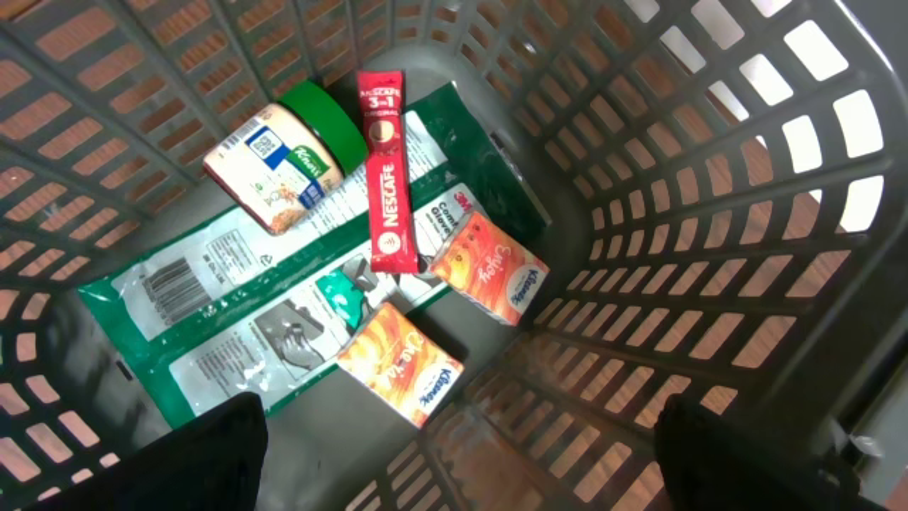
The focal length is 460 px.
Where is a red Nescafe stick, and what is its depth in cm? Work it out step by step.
Location: (389, 169)
Edge pixels: (380, 71), (395, 274)
Span in pixels = sqrt((395 - 380)^2 + (274 - 71)^2) = 204 px
True span ≈ 15.7 cm
Distance from the camera = focal length * true span / span in pixels = 460 * 15.7 / 204 = 35.4 cm
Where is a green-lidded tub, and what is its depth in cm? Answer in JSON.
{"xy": [288, 154], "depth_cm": 27.4}
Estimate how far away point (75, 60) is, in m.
0.182
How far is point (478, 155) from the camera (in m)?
0.367
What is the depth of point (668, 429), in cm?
9.1
